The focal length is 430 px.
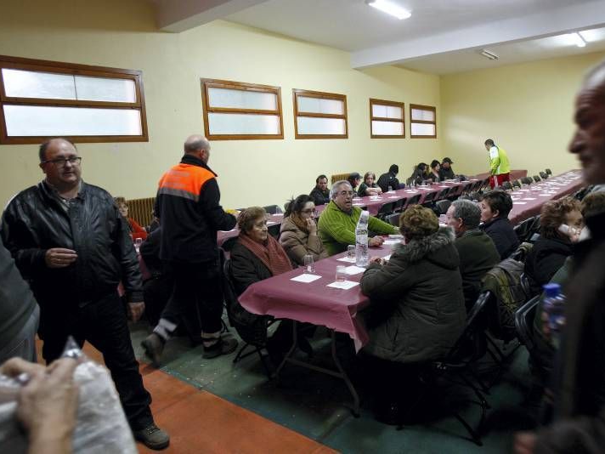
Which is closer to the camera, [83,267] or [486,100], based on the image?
[83,267]

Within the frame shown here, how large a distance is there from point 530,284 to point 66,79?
18.6ft

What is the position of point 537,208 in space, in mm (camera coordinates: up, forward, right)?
(232, 5421, 2992)

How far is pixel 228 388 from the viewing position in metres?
2.73

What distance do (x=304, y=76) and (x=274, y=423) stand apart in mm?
7743

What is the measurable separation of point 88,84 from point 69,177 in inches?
173

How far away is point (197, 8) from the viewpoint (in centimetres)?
563

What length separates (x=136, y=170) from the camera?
20.4ft

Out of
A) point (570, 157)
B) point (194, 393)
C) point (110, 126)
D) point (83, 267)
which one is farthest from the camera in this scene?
point (570, 157)

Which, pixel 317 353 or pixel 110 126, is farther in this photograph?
pixel 110 126

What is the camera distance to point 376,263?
2.43 metres

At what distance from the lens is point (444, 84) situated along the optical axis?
1422 cm

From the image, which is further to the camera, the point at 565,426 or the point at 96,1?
the point at 96,1

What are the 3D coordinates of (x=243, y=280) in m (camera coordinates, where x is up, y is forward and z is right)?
(-0.34, 2.79, -0.38)

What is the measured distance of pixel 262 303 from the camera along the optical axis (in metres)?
2.56

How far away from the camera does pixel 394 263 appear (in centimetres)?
216

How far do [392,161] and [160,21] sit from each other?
7255 millimetres

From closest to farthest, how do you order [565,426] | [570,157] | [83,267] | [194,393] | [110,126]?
[565,426] → [83,267] → [194,393] → [110,126] → [570,157]

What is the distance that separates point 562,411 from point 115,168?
6168 mm

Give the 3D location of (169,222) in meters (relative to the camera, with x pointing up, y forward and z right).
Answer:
(0.03, 3.04, -0.93)

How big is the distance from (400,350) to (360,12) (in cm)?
657

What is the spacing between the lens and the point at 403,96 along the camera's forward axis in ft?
40.4

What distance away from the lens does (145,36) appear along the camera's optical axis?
244 inches
